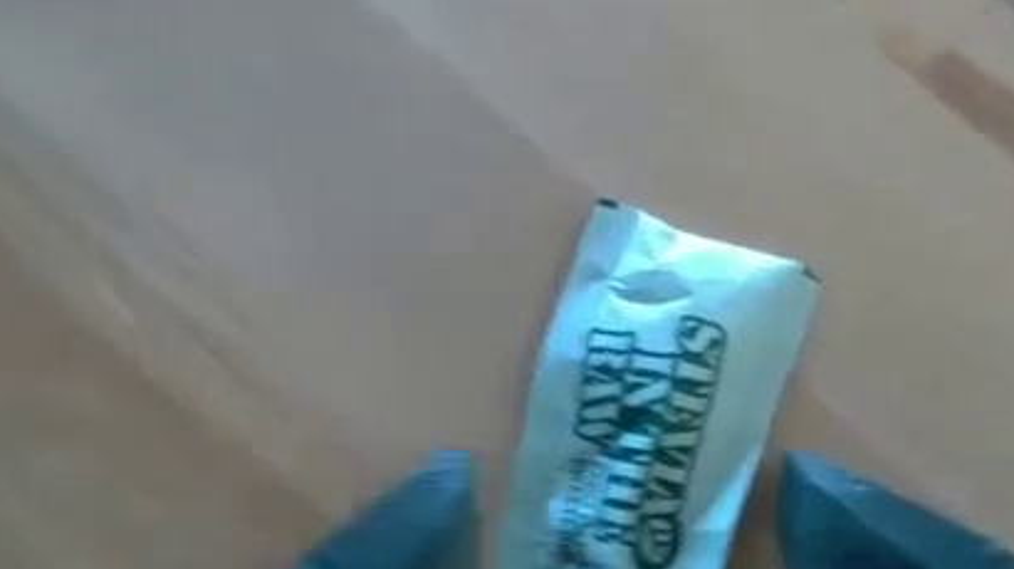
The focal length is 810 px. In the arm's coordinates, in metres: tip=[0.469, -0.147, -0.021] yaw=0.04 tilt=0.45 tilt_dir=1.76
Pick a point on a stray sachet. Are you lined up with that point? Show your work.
Stray sachet: at (683, 315)
Where the gripper would land: (638, 482)
Offset right in the picture ≈ 0.005 m
Offset up in the picture ≈ 0.021 m
Picture right, in the arm's axes = (cos(yaw), sin(yaw)) = (cos(0.04), sin(0.04)) = (0.999, 0.040)
Picture up, in the arm's axes = (-sin(yaw), cos(yaw)) = (-0.040, 0.999)
Move = offset right · picture right + offset up · picture up = 0.005 · (0.999, 0.040) + 0.021 · (-0.040, 0.999) = (0.004, 0.021) m
Goal = tip + move = (0.469, -0.147) + (0.004, 0.021) = (0.473, -0.126) m
Length of the move = √(0.004² + 0.021²) = 0.021 m
Lined up (within 0.02 m)? 0.021 ≥ 0.02, so no
